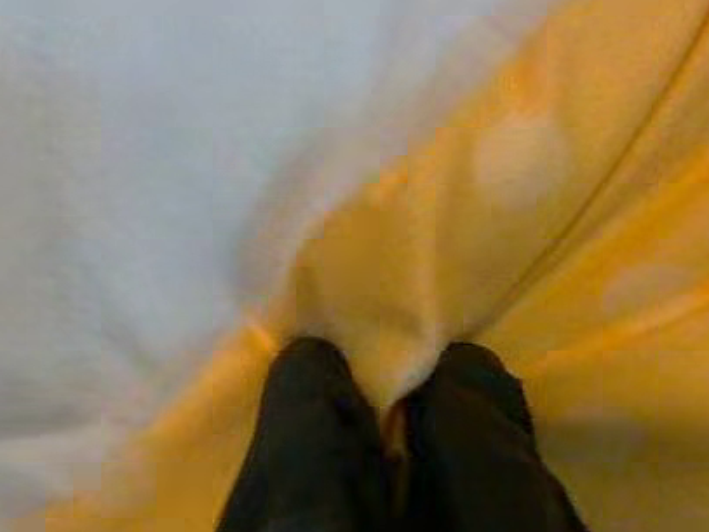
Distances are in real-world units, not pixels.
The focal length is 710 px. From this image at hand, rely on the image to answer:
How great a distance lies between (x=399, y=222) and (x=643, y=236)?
29 millimetres

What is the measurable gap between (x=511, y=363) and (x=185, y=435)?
4.7 centimetres

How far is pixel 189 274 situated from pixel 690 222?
63 millimetres

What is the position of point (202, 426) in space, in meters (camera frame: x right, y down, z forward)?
(-0.022, 0.023, 0.098)

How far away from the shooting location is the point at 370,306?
8.6cm

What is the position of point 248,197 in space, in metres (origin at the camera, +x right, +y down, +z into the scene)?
(-0.014, -0.009, 0.090)

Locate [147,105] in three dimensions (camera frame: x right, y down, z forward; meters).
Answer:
(-0.026, -0.020, 0.089)

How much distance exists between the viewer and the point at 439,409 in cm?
7.3

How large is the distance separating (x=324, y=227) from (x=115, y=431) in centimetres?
4.7

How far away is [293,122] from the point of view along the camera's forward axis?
87 millimetres

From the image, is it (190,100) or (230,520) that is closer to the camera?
(230,520)

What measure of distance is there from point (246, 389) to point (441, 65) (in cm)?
4.9

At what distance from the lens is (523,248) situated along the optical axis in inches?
3.37

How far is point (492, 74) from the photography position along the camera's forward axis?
83mm

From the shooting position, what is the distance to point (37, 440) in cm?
10.8

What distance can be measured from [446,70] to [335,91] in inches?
0.52

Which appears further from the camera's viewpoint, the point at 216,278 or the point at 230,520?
the point at 216,278

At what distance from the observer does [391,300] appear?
85 mm

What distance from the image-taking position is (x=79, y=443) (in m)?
0.106

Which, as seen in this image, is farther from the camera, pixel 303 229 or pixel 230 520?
pixel 303 229

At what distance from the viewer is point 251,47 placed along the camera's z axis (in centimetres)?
8.7
